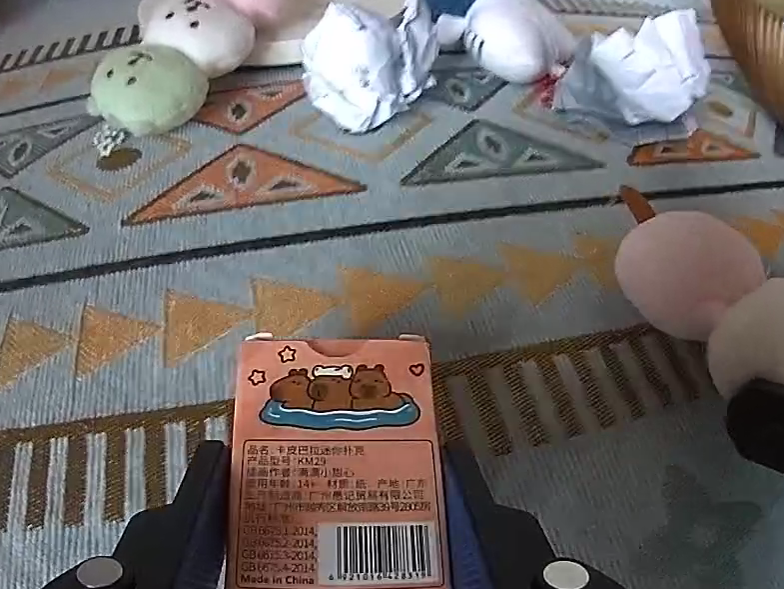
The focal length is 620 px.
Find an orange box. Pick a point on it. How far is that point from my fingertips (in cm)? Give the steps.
Where the fingertips would meet: pixel (327, 460), depth ≈ 13.1 cm
Orange box: pixel (338, 514), depth ≈ 10.4 cm
Ahead = object depth − fingertip depth = 10.4 − 13.1 = -2.7 cm
Right of the fingertips ≈ 0.2 cm
Down from the fingertips ≈ 0.3 cm
Total distance = √(ahead² + right² + down²) = √((-2.7)² + 0.2² + 0.3²) = 2.7 cm
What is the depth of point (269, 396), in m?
0.119
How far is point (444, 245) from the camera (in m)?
0.197
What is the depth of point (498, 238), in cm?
19.9
